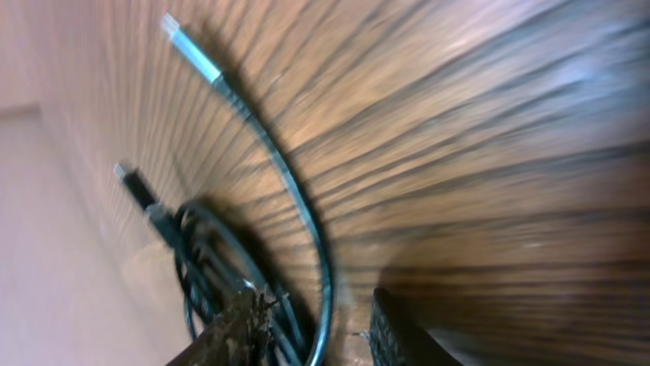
Tell me whether the dark coil located at (x=213, y=268) sits left of the fingers.
[A] Yes [B] No
Answer:
[A] Yes
How far forward along the approach axis does the dark coil located at (x=213, y=268) sit relative to the gripper's fingertips?
[A] 30.7cm [B] 11.4cm [C] 18.7cm [D] 6.9cm
Answer:
[D] 6.9cm
